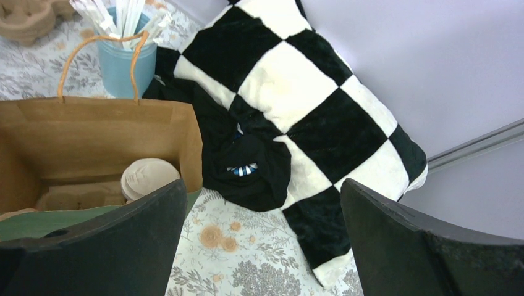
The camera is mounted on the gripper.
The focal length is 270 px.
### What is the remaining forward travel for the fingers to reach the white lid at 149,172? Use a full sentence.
Along the tool axis, the white lid at 149,172 sits beyond the tool tip by 16.0 centimeters.

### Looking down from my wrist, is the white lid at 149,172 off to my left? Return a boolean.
true

